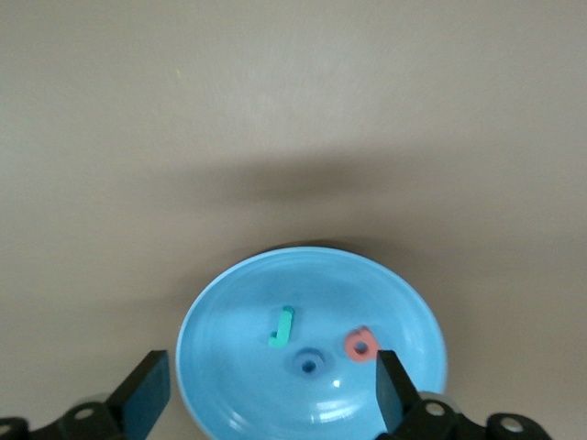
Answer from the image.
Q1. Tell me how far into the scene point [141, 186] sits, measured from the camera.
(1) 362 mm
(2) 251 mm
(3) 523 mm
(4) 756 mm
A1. 2

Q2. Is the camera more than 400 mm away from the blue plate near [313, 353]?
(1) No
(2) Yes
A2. 1

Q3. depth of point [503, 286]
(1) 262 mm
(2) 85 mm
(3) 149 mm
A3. 1

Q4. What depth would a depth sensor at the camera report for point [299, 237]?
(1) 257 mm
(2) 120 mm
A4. 1

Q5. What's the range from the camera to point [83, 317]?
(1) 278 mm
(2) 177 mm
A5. 1

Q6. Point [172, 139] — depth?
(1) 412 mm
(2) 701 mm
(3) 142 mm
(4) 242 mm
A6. 4

